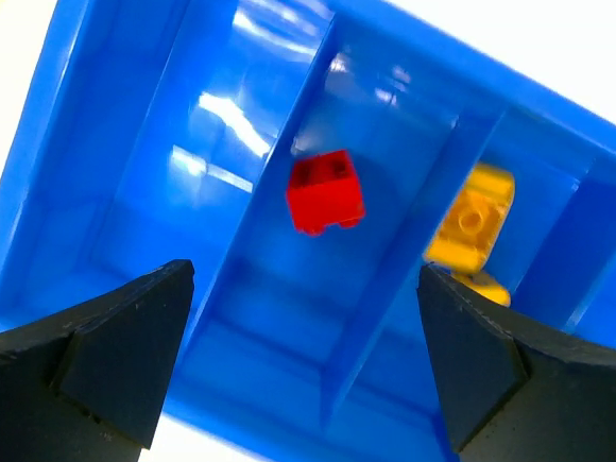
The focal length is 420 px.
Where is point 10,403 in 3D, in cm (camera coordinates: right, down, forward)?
(-4.6, 2.7, 6.5)

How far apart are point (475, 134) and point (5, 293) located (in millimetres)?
228

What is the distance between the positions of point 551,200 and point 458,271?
0.071 meters

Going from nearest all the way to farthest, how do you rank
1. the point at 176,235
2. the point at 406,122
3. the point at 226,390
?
the point at 226,390, the point at 406,122, the point at 176,235

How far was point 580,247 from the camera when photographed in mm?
214

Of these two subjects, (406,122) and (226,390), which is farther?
(406,122)

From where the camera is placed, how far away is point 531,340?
78 mm

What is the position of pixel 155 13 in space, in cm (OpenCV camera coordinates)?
(-7.3, -10.4, 19.8)

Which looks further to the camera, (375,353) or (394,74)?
(375,353)

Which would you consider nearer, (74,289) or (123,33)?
(123,33)

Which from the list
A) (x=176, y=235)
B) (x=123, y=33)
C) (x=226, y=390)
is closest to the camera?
(x=123, y=33)

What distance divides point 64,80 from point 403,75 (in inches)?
6.14

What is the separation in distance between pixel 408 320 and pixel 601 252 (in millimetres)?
111

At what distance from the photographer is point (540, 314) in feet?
0.732

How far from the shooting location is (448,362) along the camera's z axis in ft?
0.366

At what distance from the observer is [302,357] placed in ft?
0.871

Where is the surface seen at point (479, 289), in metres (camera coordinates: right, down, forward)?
(0.092, 0.032, 0.222)

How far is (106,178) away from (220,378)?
4.91 inches

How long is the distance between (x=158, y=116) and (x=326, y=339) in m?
0.168

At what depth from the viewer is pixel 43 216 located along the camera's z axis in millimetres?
191

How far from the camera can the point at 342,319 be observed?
0.858 ft

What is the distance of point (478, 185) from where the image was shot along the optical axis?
0.719 feet

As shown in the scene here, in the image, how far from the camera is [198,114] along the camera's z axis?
0.784 ft
